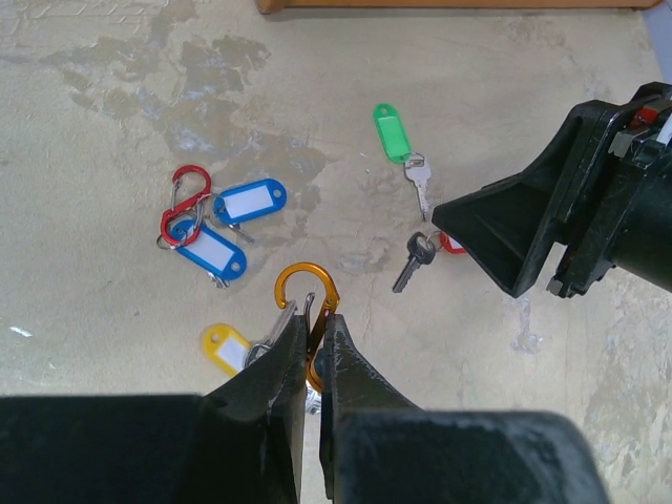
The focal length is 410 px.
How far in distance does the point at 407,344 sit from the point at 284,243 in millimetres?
117

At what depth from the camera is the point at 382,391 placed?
0.08m

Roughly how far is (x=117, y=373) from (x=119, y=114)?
149mm

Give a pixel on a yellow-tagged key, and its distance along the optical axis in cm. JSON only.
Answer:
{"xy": [226, 348], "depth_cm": 24.4}

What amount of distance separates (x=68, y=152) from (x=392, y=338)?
9.16 inches

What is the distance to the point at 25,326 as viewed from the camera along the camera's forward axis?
20.7cm

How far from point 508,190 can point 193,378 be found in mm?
205

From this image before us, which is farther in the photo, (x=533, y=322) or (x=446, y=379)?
(x=533, y=322)

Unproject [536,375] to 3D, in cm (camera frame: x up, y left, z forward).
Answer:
(-10.3, -16.7, 34.8)

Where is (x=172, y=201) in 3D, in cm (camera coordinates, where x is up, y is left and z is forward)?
(3.2, 10.0, 24.1)

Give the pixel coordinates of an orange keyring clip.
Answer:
(307,286)

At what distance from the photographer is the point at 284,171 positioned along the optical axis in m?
0.28

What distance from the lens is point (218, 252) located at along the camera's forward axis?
0.817 feet

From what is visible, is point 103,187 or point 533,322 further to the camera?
point 533,322

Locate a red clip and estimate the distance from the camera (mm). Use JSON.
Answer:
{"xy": [183, 201], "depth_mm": 247}

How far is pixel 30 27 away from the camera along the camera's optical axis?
226 mm

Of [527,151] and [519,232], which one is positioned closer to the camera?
[519,232]

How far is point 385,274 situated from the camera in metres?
0.30

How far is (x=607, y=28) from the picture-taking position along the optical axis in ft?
1.52

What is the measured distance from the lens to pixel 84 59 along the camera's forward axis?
235 millimetres
